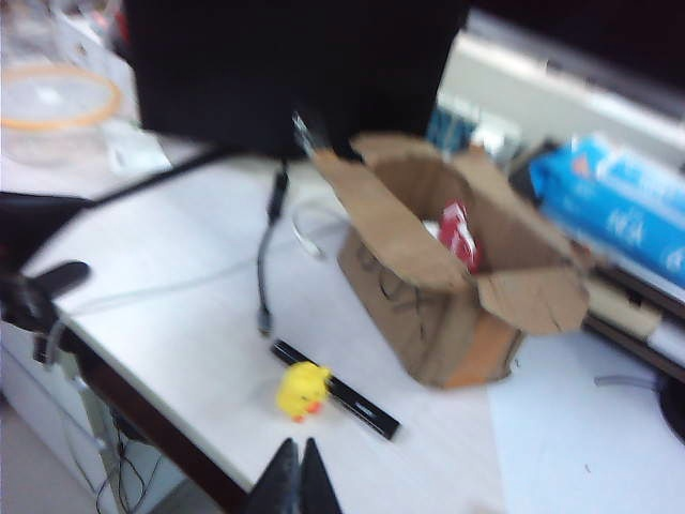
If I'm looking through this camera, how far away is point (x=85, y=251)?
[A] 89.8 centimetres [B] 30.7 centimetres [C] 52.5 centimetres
C

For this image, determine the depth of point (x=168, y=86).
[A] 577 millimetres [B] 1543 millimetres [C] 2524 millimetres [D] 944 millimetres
A

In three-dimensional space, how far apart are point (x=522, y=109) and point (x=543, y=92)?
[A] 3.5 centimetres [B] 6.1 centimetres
A

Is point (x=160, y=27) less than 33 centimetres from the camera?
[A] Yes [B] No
B

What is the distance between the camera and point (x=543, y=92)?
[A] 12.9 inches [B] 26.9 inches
B

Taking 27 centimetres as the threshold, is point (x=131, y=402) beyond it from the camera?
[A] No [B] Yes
B

